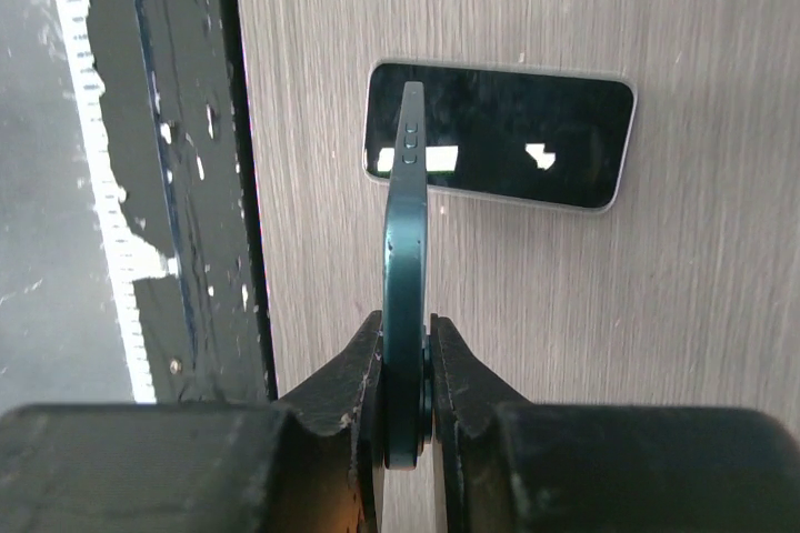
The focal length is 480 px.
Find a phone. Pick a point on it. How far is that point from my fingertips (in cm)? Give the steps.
Where the fingertips would meet: at (410, 322), depth ≈ 14.9 cm
Phone: at (527, 128), depth ≈ 26.2 cm
Forward = object depth − fingertip depth = 26.2 − 14.9 = 11.3 cm
Right of the fingertips ≈ 6.1 cm
Down from the fingertips ≈ -9.3 cm
Straight-line distance = √(forward² + right² + down²) = √(11.3² + 6.1² + (-9.3)²) = 15.9 cm
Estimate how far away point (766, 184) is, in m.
0.25
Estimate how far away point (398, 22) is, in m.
0.27
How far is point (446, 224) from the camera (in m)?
0.30
